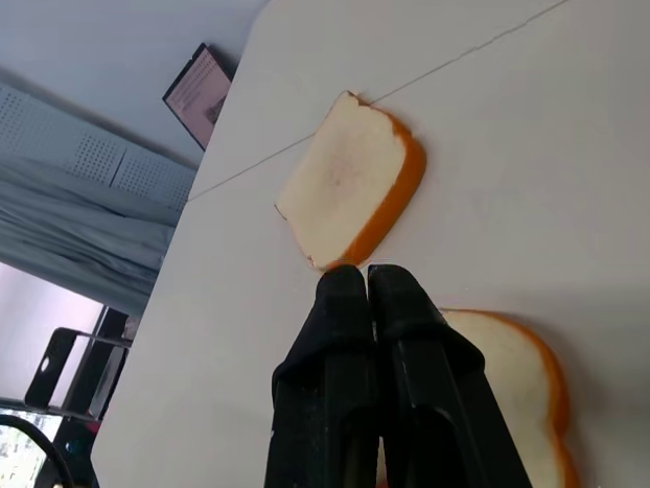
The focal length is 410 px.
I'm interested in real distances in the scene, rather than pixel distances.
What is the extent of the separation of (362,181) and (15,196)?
54.21 inches

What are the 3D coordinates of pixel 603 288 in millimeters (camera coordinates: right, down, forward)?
(94, 15, 137)

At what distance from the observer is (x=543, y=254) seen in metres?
0.158

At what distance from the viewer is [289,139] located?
1.379 feet

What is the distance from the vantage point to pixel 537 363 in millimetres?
139

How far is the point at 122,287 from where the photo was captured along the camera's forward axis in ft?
4.481

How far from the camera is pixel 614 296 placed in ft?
0.438

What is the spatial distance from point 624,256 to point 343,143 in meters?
0.200

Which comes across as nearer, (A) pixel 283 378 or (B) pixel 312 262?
(A) pixel 283 378

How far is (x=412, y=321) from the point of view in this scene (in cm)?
6.8

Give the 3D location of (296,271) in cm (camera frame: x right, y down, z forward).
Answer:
(-2.1, 2.1, 30.9)

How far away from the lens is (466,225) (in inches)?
7.68

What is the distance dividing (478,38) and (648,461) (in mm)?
224

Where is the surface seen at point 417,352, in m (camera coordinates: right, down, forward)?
(0.014, 0.017, 0.063)

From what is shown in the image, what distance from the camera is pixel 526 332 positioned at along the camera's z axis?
145 millimetres

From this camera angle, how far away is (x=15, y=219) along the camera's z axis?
1225mm

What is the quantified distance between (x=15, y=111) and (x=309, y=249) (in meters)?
1.412

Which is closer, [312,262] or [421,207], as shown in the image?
[421,207]

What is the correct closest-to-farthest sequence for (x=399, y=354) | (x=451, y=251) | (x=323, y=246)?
(x=399, y=354), (x=451, y=251), (x=323, y=246)

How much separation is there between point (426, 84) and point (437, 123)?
40 mm

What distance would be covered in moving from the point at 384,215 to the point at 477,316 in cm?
9.1

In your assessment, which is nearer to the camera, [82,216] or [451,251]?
[451,251]

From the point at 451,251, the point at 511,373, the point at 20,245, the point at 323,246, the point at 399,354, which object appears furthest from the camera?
the point at 20,245
